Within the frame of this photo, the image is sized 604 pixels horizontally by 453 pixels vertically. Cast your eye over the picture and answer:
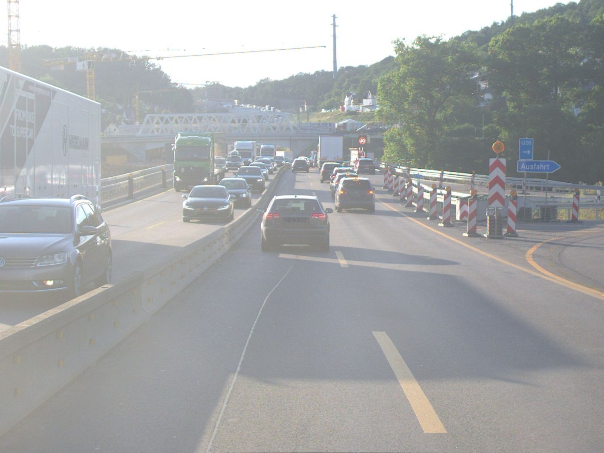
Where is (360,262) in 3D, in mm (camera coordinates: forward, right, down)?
(28484, 1287, 792)

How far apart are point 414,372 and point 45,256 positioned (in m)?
8.06

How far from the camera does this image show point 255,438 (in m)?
8.31

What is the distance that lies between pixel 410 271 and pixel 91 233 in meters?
8.56

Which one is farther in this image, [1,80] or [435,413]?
[1,80]

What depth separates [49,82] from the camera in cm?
2949

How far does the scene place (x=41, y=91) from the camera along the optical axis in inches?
1124

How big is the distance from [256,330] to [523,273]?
1203cm

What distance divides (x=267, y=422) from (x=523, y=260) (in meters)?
21.8

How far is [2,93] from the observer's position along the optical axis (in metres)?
25.2

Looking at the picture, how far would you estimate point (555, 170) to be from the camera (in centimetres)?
5417

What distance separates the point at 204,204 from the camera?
50872 mm

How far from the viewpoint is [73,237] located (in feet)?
61.7

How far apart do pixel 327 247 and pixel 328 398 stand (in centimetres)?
2193

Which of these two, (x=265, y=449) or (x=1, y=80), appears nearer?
(x=265, y=449)

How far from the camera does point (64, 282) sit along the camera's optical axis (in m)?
18.2

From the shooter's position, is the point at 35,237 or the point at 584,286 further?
the point at 584,286

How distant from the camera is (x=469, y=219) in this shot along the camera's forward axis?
49665 mm

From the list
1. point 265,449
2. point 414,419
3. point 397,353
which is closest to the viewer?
point 265,449

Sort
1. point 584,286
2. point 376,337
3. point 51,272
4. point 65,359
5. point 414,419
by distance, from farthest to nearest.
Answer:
point 584,286 > point 51,272 > point 376,337 > point 65,359 > point 414,419

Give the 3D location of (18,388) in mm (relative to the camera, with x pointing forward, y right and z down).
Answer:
(8498, -1858, 1052)

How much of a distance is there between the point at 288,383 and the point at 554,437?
3.02 metres

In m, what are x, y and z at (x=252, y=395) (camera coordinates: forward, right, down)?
(10.14, -0.39, 1.31)
